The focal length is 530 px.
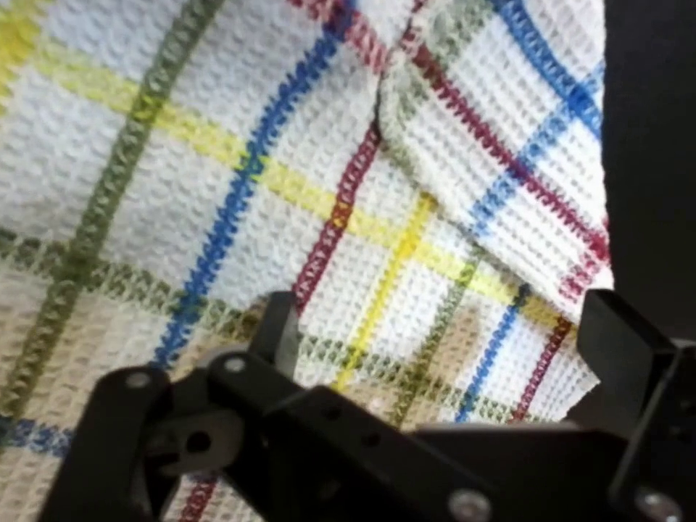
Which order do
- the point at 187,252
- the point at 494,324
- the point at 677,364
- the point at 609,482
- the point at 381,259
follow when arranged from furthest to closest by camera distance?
the point at 494,324 > the point at 381,259 > the point at 187,252 > the point at 677,364 > the point at 609,482

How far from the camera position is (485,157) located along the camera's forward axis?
6.93 inches

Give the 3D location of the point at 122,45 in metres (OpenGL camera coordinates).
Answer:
(-0.053, 0.050, -0.124)

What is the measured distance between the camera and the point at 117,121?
12.7cm

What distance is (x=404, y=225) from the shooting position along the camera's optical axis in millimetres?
171

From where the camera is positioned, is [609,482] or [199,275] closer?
[609,482]

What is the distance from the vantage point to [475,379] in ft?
0.667

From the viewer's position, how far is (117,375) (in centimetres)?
10.9

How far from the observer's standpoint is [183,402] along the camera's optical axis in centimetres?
10.9

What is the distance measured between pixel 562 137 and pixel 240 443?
14.5cm

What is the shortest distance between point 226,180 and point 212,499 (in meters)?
0.098

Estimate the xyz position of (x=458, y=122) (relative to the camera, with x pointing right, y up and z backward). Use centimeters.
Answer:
(3.5, 4.4, -16.9)

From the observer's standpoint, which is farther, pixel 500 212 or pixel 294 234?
pixel 500 212

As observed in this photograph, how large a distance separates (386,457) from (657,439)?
0.043 meters

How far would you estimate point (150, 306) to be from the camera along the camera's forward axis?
0.140 m

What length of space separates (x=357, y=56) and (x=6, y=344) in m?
0.115

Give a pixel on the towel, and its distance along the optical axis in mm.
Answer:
(164, 196), 136 mm

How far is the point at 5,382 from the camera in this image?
0.128 metres
